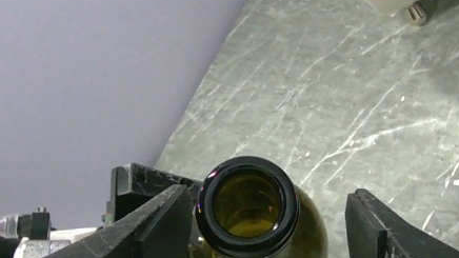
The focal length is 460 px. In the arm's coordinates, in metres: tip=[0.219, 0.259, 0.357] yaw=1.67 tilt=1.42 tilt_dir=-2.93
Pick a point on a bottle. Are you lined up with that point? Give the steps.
Bottle: at (257, 249)
Spot straight below the gripper: (268, 199)
Error right in the image ≈ 0.003 m
Error up in the image ≈ -0.019 m
Image right, in the arm's axes = (cos(yaw), sin(yaw)) = (cos(1.67), sin(1.67)) = (-0.099, 0.995)
Image up, in the arm's axes = (-sin(yaw), cos(yaw)) = (-0.995, -0.099)
Move = error right × image right + error up × image up = 0.003 × (-0.099, 0.995) + (-0.019) × (-0.995, -0.099) = (0.019, 0.005) m
Target = tip + move = (0.219, 0.259) + (0.019, 0.005) = (0.238, 0.264) m
Distance to move = √(0.019² + 0.005²) = 0.01965 m
Lined up (within 0.02 m)? 0.01965 < 0.02, so yes
